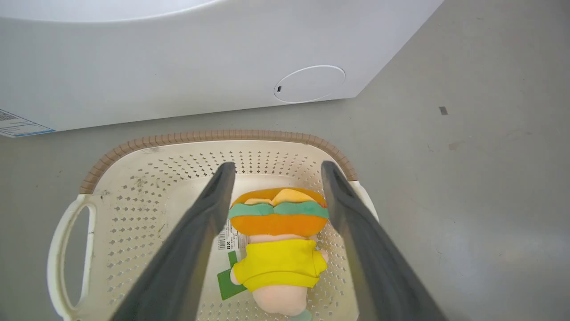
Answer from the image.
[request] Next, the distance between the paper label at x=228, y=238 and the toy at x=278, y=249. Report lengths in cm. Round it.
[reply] 12 cm
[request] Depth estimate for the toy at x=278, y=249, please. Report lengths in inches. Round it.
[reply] 11 in
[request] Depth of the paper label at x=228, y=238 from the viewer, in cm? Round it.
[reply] 35 cm
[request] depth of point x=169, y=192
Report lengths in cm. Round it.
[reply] 36 cm
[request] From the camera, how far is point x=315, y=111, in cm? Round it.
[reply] 43 cm
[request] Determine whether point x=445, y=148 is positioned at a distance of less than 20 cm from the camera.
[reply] no
